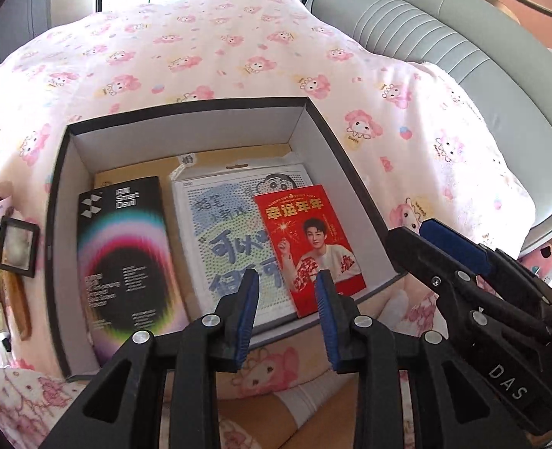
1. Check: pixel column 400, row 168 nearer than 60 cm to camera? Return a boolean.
true
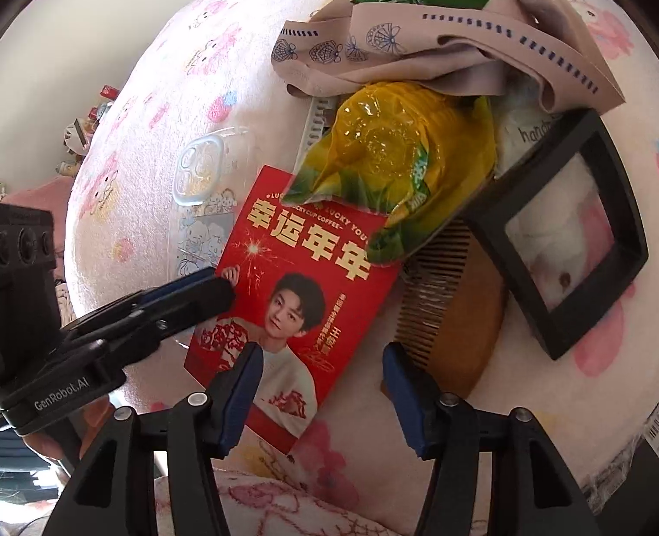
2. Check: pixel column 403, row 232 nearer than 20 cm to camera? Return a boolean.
true
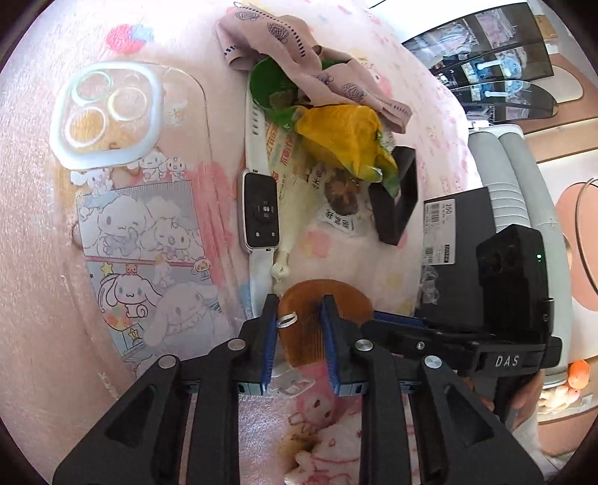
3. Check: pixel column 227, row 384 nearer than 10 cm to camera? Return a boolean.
true
